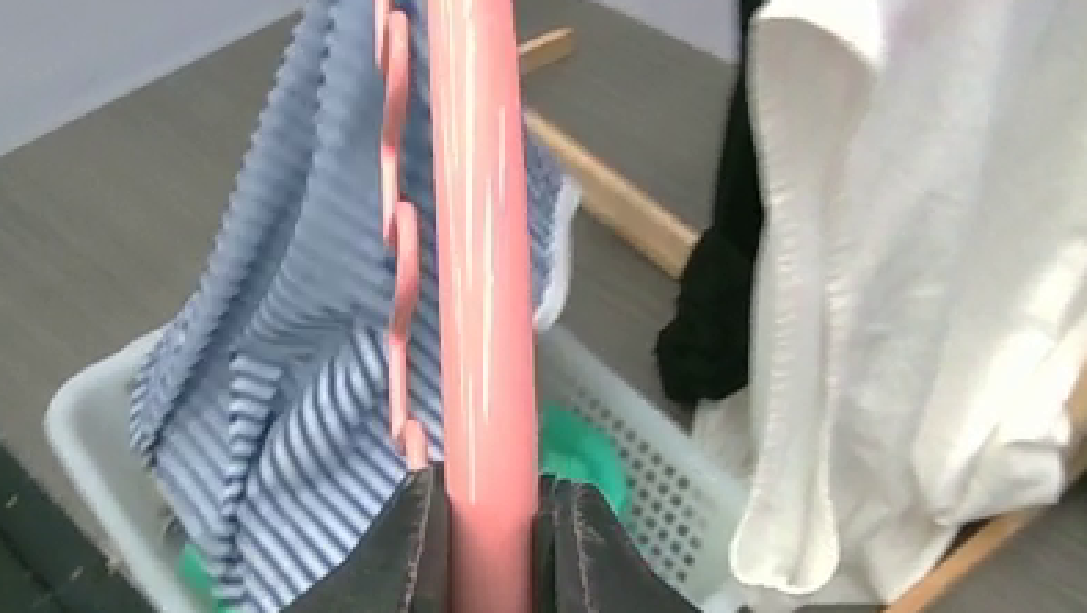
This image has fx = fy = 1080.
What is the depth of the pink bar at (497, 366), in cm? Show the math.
True span: about 1.1 cm
Opposite edges: (442, 368), (533, 365)
Span in the image = sqrt((533 - 442)^2 + (368 - 365)^2) = 91 px
Depth = focal length * true span / span in the image = 1080 * 1.1 / 91 = 13.1 cm
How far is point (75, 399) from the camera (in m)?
0.608
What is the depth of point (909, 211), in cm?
40.1
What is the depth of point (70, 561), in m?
0.659
